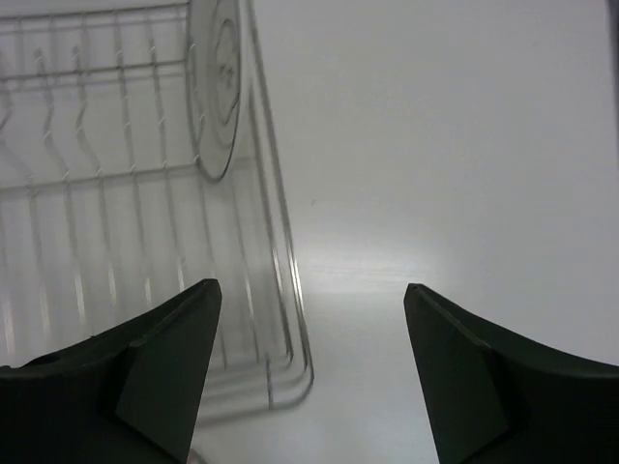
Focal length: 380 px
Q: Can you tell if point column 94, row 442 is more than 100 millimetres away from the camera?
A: No.
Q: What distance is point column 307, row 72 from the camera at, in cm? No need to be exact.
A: ~41 centimetres.
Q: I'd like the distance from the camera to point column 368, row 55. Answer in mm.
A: ~421 millimetres.
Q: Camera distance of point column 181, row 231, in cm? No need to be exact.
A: ~37 centimetres.
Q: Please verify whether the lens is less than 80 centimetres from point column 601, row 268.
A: Yes.
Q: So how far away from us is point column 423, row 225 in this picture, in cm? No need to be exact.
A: ~40 centimetres.
